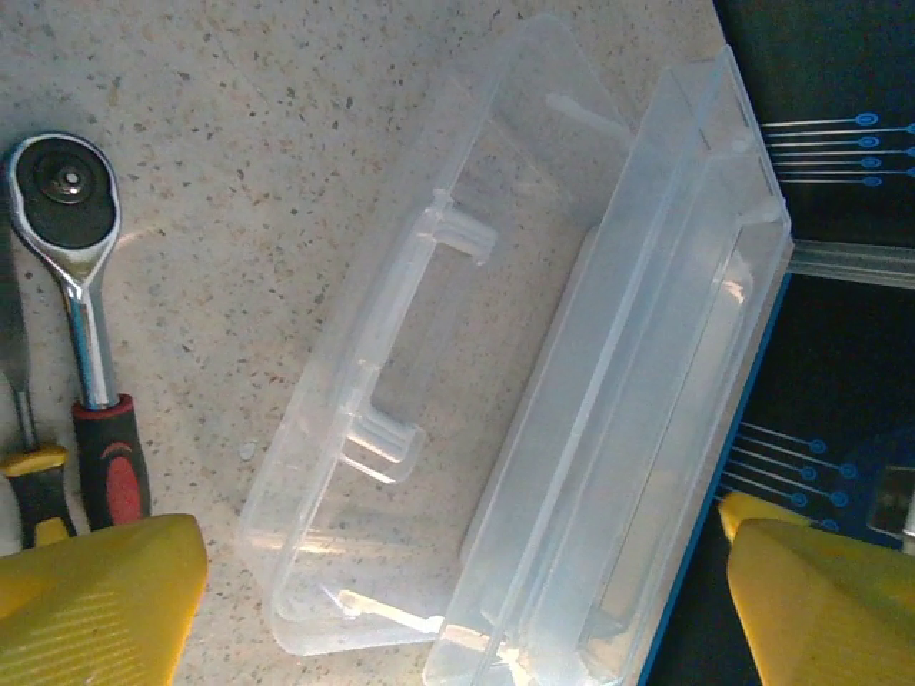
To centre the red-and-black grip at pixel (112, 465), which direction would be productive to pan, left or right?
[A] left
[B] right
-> [A]
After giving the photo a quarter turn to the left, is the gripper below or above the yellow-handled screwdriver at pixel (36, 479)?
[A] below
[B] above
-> [B]
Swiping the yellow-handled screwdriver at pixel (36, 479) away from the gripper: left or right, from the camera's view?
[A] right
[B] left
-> [B]
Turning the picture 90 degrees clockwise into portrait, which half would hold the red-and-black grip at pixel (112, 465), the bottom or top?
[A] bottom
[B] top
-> [B]
